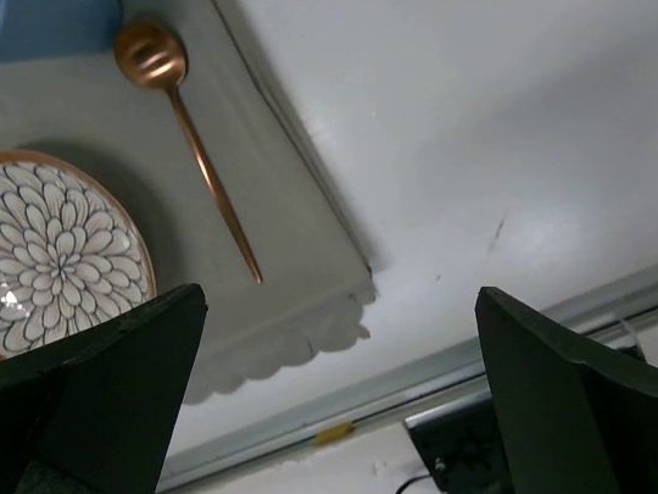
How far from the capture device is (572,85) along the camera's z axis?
0.322m

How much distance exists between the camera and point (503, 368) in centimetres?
12.1

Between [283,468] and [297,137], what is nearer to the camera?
[297,137]

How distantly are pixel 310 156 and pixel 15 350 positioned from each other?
31.5 cm

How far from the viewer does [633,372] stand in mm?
78

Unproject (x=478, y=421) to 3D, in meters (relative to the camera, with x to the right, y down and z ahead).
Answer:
(0.127, 0.149, 0.403)

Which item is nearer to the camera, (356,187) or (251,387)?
(356,187)

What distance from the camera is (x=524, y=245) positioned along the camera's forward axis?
360 millimetres

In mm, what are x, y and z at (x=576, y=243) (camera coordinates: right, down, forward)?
(189, -3, 353)

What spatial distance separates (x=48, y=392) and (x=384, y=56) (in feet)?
1.038

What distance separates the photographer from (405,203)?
14.41 inches

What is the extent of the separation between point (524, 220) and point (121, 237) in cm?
32.2

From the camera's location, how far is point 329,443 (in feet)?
1.430

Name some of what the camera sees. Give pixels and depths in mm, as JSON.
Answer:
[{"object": "grey cloth placemat", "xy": [279, 206], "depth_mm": 381}]

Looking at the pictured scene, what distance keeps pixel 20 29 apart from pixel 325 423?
365 mm

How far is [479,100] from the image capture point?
33.6cm

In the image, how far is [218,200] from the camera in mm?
385

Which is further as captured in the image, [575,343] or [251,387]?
[251,387]
